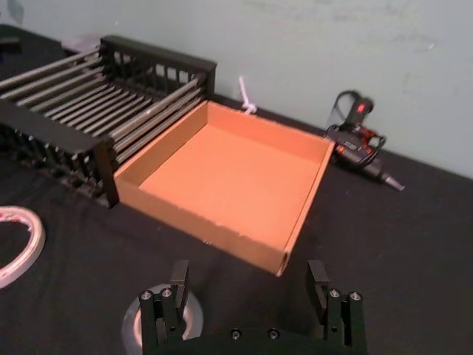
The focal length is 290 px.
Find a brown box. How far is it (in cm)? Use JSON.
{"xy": [229, 177], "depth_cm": 37.9}
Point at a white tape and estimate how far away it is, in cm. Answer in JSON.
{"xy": [10, 214], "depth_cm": 30.1}
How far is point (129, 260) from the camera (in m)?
0.28
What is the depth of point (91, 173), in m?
0.33
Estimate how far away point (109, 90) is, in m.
0.51
